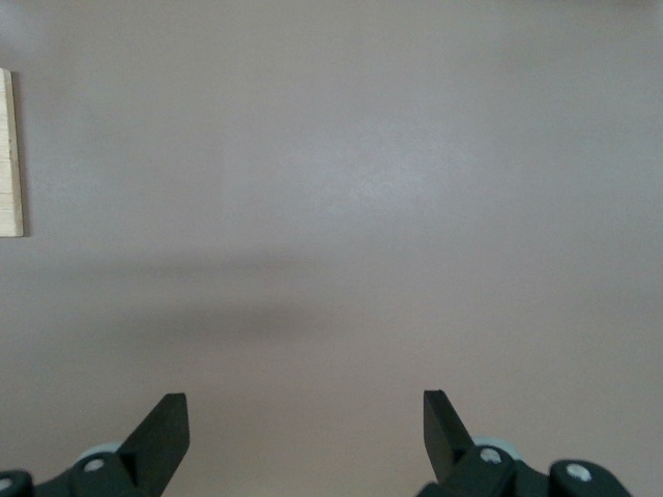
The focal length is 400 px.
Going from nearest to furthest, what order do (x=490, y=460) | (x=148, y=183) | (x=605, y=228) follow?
(x=490, y=460) < (x=148, y=183) < (x=605, y=228)

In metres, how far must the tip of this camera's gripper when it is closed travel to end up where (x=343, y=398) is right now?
0.525

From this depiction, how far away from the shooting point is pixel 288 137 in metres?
0.606

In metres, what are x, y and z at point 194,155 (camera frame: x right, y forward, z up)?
(-0.210, 0.602, 0.142)

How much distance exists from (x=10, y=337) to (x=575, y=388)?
91.8 centimetres

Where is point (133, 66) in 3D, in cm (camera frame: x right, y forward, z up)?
(-29.5, 58.3, 26.9)

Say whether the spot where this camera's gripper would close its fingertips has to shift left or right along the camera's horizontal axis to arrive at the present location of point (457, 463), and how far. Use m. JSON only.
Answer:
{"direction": "right", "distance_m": 0.046}

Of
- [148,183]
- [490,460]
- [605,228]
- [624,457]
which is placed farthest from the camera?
[624,457]

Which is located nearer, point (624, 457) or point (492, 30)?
point (492, 30)

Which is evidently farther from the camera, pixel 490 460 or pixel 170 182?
pixel 170 182

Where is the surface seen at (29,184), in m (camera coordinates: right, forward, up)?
(-0.454, 0.591, 0.097)

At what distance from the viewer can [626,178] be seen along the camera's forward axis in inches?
25.15

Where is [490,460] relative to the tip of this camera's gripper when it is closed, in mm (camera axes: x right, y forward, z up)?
(51, -62, 6)

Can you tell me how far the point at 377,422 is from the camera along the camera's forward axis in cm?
66.3

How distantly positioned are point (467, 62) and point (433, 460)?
0.616m

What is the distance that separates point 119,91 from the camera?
0.586 m

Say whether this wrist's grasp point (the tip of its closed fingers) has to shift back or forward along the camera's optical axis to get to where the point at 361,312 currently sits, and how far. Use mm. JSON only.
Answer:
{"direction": "forward", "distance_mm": 477}

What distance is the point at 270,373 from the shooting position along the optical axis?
0.644 m

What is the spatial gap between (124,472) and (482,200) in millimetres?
617

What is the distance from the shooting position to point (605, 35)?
61.2cm

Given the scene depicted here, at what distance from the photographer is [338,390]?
0.654 m

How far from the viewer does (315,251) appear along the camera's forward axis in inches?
24.68

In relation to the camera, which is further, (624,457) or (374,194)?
(624,457)

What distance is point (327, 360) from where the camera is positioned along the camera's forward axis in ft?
2.123

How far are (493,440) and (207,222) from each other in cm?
59.5

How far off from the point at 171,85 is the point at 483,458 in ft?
2.081

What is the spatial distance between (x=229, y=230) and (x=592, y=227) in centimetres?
58.0
